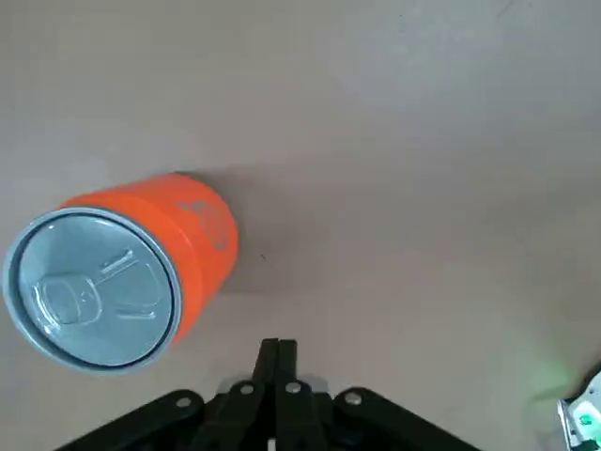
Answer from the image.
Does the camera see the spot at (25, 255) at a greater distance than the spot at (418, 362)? no
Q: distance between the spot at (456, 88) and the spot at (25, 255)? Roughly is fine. ~509 millimetres
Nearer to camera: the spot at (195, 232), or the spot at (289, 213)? Should be the spot at (195, 232).
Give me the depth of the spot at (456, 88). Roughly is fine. That's 464 millimetres.
